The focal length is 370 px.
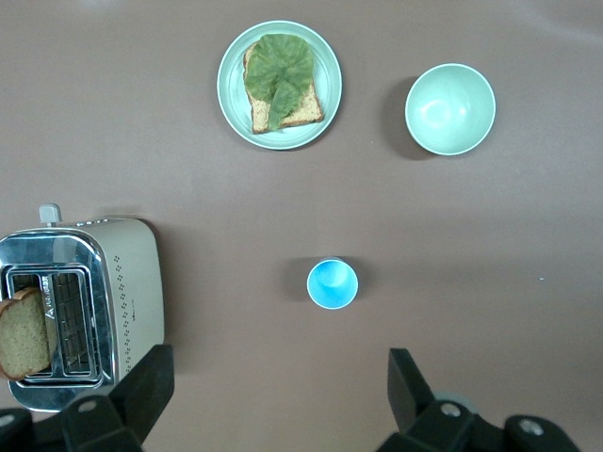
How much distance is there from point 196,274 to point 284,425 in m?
0.32

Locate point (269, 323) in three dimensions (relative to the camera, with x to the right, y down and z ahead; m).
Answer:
(-0.062, 0.167, 0.651)

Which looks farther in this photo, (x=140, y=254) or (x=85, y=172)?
(x=85, y=172)

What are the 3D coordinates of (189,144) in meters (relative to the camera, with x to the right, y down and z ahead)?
(-0.194, -0.145, 0.617)

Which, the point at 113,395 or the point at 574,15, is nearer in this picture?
the point at 113,395

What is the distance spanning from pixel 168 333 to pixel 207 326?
0.07 meters

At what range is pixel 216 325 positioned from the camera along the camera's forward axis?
0.65 m

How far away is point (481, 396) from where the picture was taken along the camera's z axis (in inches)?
25.89

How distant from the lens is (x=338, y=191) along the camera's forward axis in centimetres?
62.1

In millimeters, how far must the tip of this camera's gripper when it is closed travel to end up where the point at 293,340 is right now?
508

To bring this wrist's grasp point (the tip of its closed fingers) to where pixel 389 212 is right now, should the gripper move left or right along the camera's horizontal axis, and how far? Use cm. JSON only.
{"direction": "right", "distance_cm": 15.5}

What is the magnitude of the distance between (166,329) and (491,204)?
0.61 meters

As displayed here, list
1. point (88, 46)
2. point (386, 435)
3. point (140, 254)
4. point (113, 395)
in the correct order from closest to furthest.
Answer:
point (113, 395) → point (140, 254) → point (88, 46) → point (386, 435)

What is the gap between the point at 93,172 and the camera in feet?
2.06

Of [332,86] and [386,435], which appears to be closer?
[332,86]

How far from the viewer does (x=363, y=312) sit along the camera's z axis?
64.5cm

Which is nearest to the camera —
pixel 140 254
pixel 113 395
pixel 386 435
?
pixel 113 395

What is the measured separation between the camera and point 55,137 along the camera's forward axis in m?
0.62

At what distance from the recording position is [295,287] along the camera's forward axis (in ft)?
2.11

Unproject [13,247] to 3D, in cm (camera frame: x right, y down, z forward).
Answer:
(-37.7, 2.2, 46.9)

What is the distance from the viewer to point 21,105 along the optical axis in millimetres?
616

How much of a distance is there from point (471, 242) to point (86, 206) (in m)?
0.67

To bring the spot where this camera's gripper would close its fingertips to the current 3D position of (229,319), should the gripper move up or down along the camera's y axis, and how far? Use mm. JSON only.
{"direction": "down", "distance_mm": 98}

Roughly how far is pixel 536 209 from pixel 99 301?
2.257ft

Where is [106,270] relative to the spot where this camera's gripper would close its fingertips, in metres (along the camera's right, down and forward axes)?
(-0.246, -0.009, 0.307)

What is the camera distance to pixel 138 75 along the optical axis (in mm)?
606

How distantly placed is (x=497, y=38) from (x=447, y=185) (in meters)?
0.25
